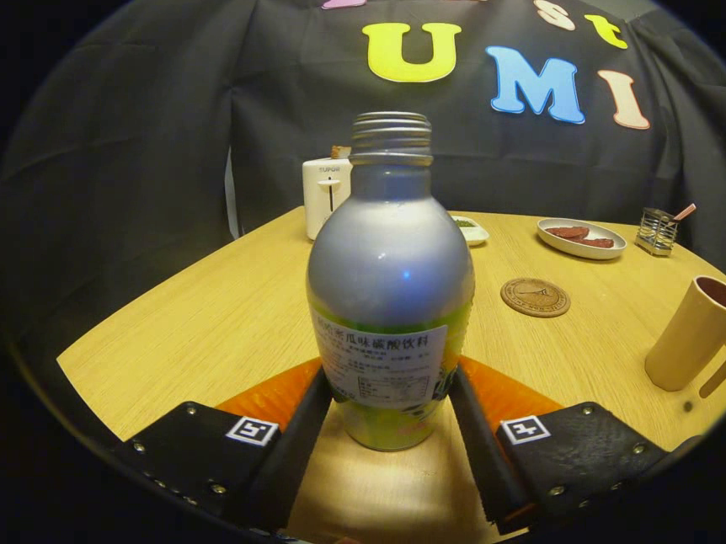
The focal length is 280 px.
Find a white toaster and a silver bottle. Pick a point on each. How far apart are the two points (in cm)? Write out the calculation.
White toaster: pixel (327, 194), depth ≈ 40.9 cm
Silver bottle: pixel (391, 274), depth ≈ 8.0 cm
Gap across the image ≈ 14.8 cm
Depth gap = 40.9 - 8.0 = 32.9 cm
Distance = sqrt(gap across the image^2 + depth gap^2) = sqrt(14.8^2 + 32.9^2) = 36.1 cm
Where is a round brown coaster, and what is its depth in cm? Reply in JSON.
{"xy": [535, 298], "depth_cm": 29.1}
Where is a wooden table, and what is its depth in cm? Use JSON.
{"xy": [199, 333], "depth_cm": 21.6}
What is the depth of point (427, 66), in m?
0.641
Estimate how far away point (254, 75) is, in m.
0.625
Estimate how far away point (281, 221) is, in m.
0.560
